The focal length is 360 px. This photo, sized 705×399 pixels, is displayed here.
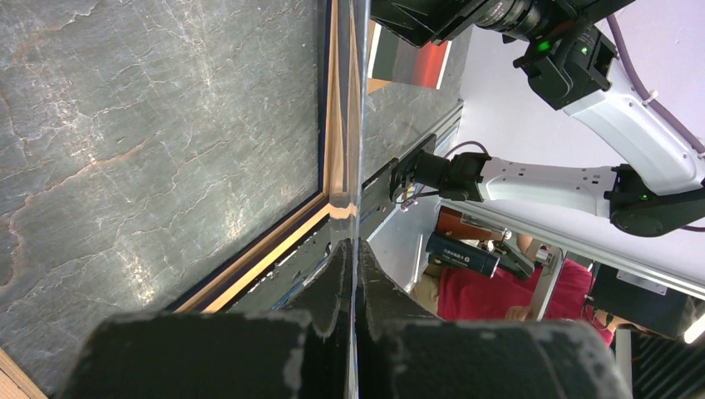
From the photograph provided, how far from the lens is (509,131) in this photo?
2.959 ft

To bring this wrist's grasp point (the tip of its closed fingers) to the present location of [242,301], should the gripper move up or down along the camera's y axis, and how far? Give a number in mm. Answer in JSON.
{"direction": "down", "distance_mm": 88}

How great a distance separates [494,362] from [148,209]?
0.271 meters

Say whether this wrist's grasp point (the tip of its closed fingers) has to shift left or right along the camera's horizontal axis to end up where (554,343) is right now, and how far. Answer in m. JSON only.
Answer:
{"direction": "right", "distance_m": 0.020}

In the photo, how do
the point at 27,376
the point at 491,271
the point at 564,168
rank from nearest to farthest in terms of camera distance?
the point at 27,376 < the point at 564,168 < the point at 491,271

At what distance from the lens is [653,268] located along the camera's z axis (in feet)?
2.893

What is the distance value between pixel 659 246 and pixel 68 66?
43.92 inches

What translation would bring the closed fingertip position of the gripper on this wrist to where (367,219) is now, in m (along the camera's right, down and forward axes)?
(0.016, 0.011, 0.459)

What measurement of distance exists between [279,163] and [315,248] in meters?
0.165

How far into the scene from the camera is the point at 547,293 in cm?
112.4

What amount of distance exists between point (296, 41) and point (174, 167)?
0.155 m

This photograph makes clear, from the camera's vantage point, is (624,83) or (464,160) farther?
(464,160)

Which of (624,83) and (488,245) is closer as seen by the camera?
(624,83)

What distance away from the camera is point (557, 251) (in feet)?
3.769

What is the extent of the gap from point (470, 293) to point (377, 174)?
1101mm

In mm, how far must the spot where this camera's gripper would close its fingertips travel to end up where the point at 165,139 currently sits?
171

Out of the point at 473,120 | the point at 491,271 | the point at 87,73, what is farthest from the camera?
the point at 491,271

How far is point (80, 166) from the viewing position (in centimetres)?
20.3

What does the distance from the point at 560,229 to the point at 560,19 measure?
29.00 inches

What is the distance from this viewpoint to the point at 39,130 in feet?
0.596

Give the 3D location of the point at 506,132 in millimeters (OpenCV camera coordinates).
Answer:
(374, -174, 907)

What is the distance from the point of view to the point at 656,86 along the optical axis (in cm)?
70.1

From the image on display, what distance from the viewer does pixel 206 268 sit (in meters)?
0.320

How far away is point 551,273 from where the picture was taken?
3.779 ft

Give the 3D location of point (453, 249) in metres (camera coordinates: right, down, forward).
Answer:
(0.282, 0.144, 1.072)

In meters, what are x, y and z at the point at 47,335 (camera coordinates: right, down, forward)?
(-0.191, 0.082, 0.220)

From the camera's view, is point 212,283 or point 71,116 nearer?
point 71,116
